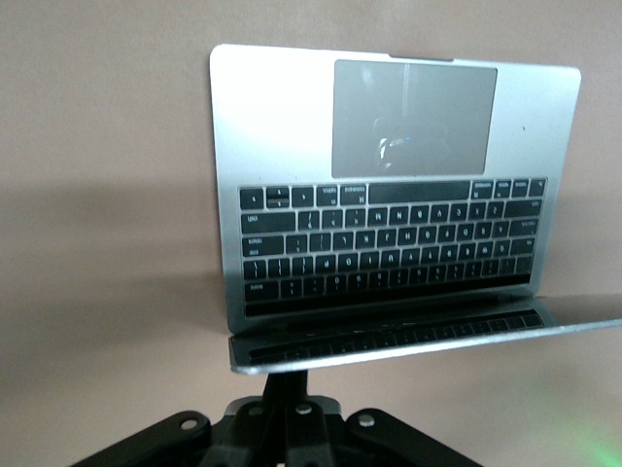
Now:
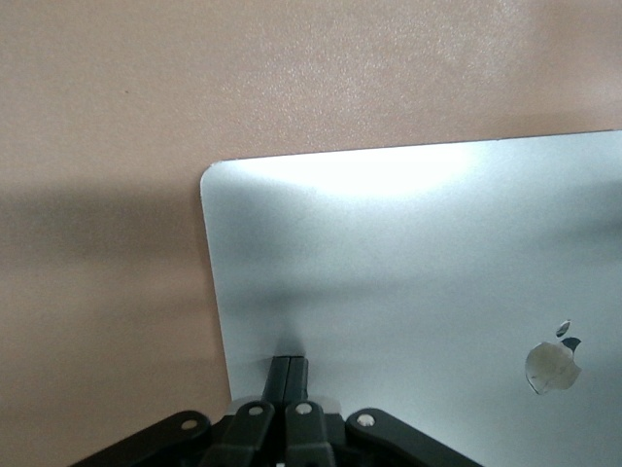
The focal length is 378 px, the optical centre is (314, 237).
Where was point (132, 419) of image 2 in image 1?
[155, 208]
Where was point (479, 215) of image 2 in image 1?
[372, 100]
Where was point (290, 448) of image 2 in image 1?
on the gripper
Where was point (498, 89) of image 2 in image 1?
[386, 25]
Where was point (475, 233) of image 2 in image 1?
[369, 111]
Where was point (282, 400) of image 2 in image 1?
on the gripper
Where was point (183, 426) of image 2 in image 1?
on the gripper
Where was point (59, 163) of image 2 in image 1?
[126, 35]
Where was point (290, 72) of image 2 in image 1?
out of view
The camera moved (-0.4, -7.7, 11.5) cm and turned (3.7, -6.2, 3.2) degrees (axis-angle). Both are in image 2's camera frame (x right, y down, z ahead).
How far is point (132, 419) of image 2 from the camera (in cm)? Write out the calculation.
Same point in image 1: (155, 208)
Lens distortion: small
With the camera's turn undone = (155, 208) rotated by (-3.7, 6.2, -3.2) degrees = (201, 241)
Disparity in y = 241 − 419 = -178 px
Pixels from centre = 241 − 237 = 4 px
Depth = (focal length × move down − pixels from centre × move ahead) / disparity = (378 × (-7.7) − 4 × 11.5) / (-178) = (-2910.6 − 46) / (-178) = -2956.6 / (-178) = 16.6 cm
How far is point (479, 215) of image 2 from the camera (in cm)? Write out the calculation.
Same point in image 1: (372, 100)
Lens distortion: small
With the camera's turn undone = (372, 100) rotated by (-3.7, 6.2, -3.2) degrees = (406, 120)
Disparity in y = 120 − 215 = -95 px
Pixels from centre = 120 − 237 = -117 px
Depth = (focal length × move down − pixels from centre × move ahead) / disparity = (378 × (-7.7) − (-117) × 11.5) / (-95) = (-2910.6 − (-1345.5)) / (-95) = -1565.1 / (-95) = 16.5 cm
